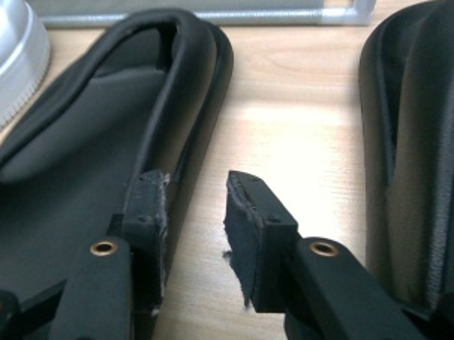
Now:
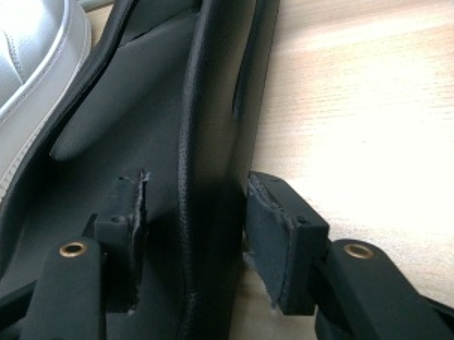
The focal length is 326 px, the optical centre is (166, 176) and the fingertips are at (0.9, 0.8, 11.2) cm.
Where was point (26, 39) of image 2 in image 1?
out of view
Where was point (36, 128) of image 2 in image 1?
out of view
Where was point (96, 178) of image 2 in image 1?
[37, 209]
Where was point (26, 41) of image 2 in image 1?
out of view
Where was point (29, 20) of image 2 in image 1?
out of view
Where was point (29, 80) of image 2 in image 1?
out of view
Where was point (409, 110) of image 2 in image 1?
[302, 184]
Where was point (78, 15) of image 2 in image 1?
[40, 34]
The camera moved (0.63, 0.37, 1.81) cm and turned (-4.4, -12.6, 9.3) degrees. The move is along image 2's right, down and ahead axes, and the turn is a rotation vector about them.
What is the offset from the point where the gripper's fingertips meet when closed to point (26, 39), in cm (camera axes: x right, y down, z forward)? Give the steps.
Same point in image 1: out of view, so can't triangulate
Depth by eye: about 20.9 cm
Right of the camera = (x - centre x) * depth / focal length = (26 - 166) * 20.9 / 326 = -9.0 cm
Down from the camera = (y - centre y) * depth / focal length = (39 - 176) * 20.9 / 326 = -8.8 cm
Offset = (right, down, depth) - fingertips = (-9.0, -8.8, 20.9) - (0.9, 0.8, 11.2) = (-9.9, -9.6, 9.7) cm
Between the fingers? no
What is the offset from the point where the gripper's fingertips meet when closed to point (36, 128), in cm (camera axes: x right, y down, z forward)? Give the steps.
Same point in image 1: out of view, so can't triangulate
Depth by eye: about 21.1 cm
Right of the camera = (x - centre x) * depth / focal length = (36 - 166) * 21.1 / 326 = -8.4 cm
Down from the camera = (y - centre y) * depth / focal length = (128 - 176) * 21.1 / 326 = -3.1 cm
Offset = (right, down, depth) - fingertips = (-8.4, -3.1, 21.1) - (0.9, 0.8, 11.2) = (-9.3, -3.9, 9.9) cm
Between the fingers? no
